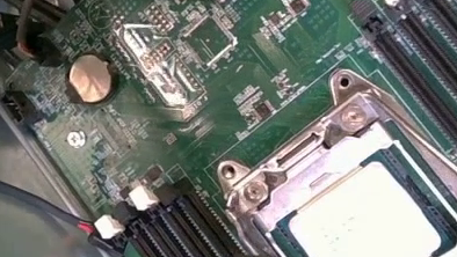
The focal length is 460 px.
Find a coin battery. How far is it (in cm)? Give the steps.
Position in the image: (88, 78)
Endpoints: (80, 56), (103, 101)
Size in pixels = √((103 − 80)² + (101 − 56)²) = 51 px
Real size ≈ 2.2 cm
Depth = focal length × real size / size in pixels = 460 × 2.2 / 51 = 19.8 cm
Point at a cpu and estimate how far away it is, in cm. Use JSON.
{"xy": [369, 226], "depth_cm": 16.4}
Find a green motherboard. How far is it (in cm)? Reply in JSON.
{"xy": [242, 14], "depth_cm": 17.5}
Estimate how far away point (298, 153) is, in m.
0.17
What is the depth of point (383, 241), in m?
0.16
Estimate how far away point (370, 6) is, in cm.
14.4
